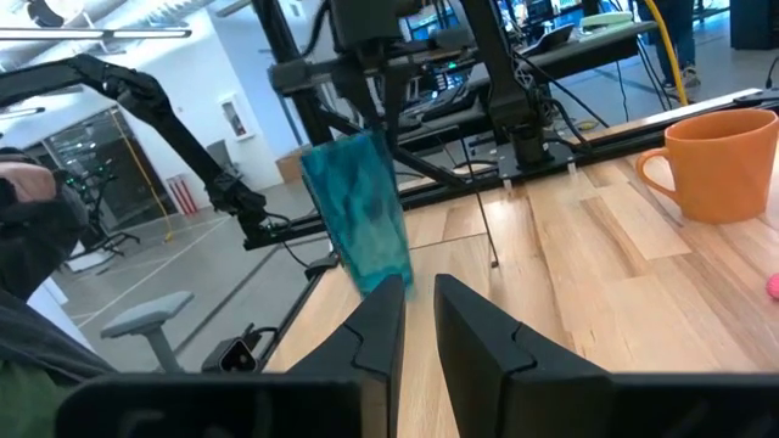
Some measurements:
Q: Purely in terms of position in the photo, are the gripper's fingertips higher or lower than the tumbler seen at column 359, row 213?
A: The gripper's fingertips are lower in the photo.
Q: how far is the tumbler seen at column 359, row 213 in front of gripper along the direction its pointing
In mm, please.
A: 251 mm or so.
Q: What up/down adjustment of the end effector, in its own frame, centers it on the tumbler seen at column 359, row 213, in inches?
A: It's 2.6 in down in the gripper's frame.
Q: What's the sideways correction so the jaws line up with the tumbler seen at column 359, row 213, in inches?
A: Approximately 1.4 in left.
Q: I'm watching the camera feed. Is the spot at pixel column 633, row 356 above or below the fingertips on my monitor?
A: The spot at pixel column 633, row 356 appears below the fingertips in the image.
